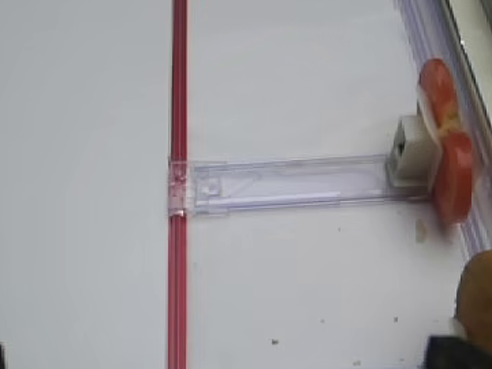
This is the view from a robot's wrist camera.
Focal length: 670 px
**Question:** Depth to the tomato slice @ (453, 183), please.
**Answer:** Roughly 33.8 centimetres from the viewpoint.

**Question:** Determine the length of the tomato slice @ (453, 183).
**Answer:** Best guess, 4.8 centimetres.

